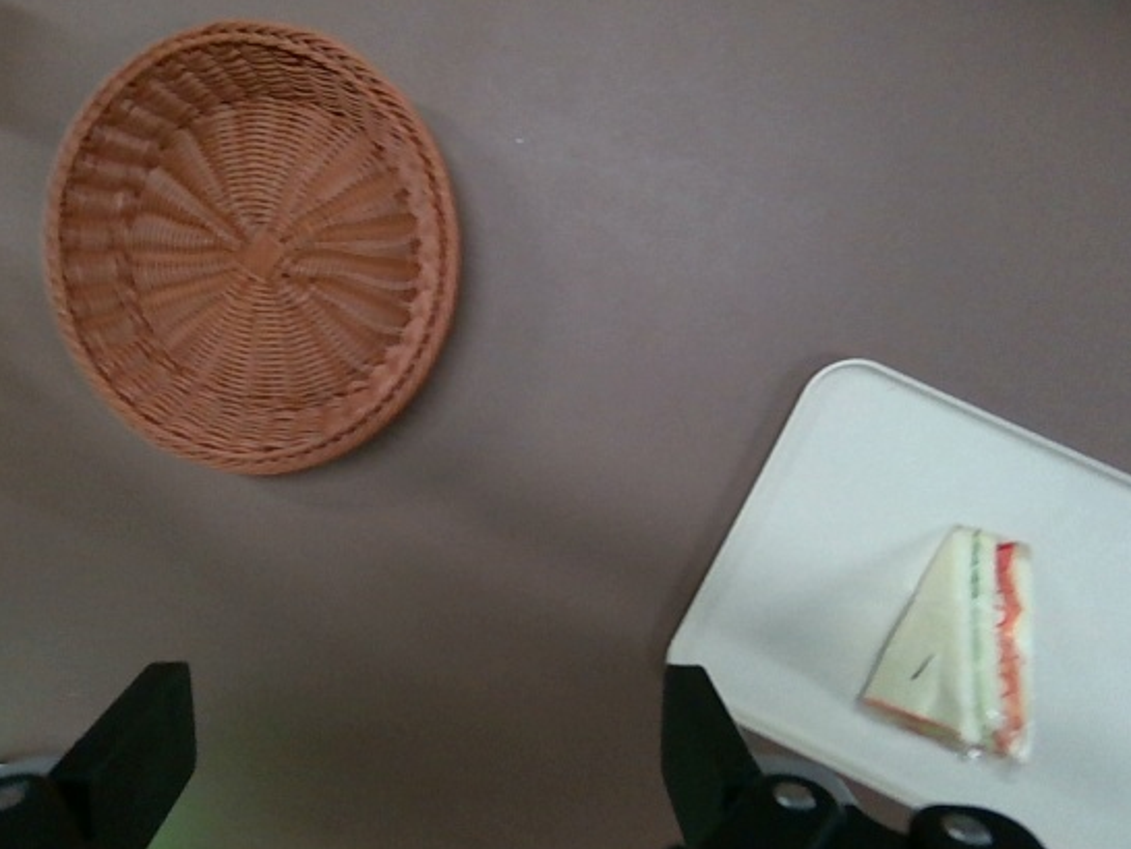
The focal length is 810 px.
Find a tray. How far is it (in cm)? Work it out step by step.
Location: (883, 460)
Endpoints: (899, 798), (1064, 447)
Size in pixels = sqrt((1064 - 899)^2 + (798 - 447)^2) = 388 px
True size ≈ 26.7 cm
Depth = focal length * true size / size in pixels = 810 * 26.7 / 388 = 55.7 cm
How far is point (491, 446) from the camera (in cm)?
57.6
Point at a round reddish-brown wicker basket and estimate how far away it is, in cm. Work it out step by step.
Location: (255, 251)
Endpoints: (252, 23), (252, 473)
Size in pixels = 473 - 23 = 450 px
True size ≈ 29.0 cm
Depth = focal length * true size / size in pixels = 810 * 29.0 / 450 = 52.2 cm
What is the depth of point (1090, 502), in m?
0.522
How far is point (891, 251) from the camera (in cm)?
51.9
